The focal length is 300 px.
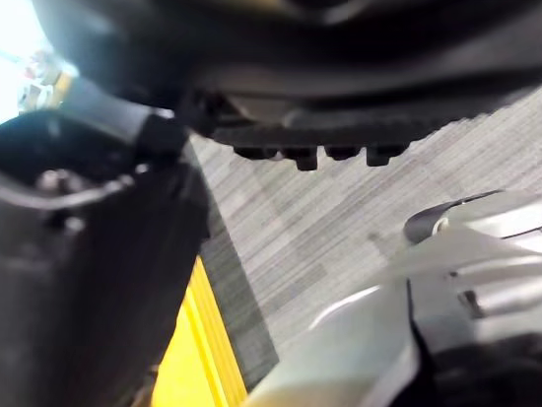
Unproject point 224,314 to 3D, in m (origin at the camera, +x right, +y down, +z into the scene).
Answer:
(-0.121, 0.297, 0.803)

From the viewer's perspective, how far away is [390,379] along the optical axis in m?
0.070

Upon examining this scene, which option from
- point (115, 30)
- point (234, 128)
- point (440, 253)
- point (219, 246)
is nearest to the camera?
point (115, 30)

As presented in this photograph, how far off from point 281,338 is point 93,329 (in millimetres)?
721

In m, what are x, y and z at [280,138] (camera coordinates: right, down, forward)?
(0.002, -0.015, 0.070)

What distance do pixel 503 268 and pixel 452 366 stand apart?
2.07 inches

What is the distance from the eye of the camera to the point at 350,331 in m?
0.093

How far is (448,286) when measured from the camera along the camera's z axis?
9.9 cm

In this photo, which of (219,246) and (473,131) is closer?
(473,131)

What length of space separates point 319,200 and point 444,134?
0.965ft

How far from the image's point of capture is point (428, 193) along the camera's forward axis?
1.922ft

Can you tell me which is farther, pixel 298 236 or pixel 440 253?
pixel 298 236

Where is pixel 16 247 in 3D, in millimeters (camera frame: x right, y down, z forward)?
(-41, 7, 52)

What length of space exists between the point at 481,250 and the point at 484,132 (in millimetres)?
541

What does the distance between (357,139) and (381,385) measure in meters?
0.059

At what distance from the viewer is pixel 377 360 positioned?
3.03 inches

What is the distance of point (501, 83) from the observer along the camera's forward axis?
0.056 meters

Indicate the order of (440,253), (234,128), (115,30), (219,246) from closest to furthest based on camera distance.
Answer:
(115,30) < (234,128) < (440,253) < (219,246)

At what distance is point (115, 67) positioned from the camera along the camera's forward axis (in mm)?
49

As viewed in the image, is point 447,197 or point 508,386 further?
point 447,197

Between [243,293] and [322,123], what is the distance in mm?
767

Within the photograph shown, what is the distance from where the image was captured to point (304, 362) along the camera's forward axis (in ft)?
0.285

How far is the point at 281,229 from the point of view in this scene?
2.470 feet
